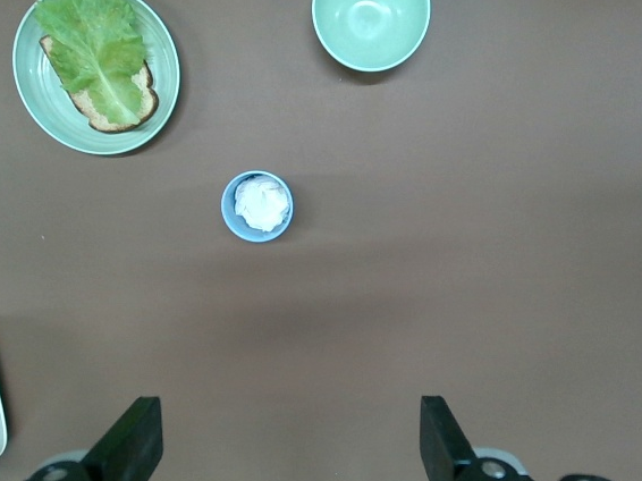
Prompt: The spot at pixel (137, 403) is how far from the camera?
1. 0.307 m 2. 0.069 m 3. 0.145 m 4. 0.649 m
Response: 3

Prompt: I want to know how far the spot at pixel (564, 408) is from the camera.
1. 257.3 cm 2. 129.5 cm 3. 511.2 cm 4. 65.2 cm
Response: 4

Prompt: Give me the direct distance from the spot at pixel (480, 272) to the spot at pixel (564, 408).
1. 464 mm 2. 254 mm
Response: 2

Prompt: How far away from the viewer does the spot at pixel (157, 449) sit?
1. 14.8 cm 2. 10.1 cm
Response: 1

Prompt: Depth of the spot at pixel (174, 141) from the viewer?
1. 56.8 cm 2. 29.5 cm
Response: 1

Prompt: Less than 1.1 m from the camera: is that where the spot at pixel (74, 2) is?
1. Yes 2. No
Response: 1

